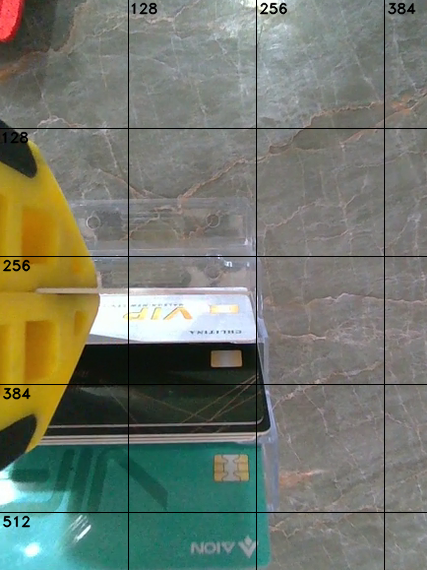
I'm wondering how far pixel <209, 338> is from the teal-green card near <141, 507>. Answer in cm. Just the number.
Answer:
5.5
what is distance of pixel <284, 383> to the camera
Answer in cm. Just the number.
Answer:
21.0
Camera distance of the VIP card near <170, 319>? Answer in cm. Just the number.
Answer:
14.5
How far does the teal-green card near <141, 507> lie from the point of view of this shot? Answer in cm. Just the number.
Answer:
11.1
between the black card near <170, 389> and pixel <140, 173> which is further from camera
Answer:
pixel <140, 173>
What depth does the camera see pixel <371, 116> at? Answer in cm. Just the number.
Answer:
19.3
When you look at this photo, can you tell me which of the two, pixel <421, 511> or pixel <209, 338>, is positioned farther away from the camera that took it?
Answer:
pixel <421, 511>
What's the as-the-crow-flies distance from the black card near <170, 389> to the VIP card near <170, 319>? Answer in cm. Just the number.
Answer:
3.0
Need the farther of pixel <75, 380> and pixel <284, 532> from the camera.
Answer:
pixel <284, 532>
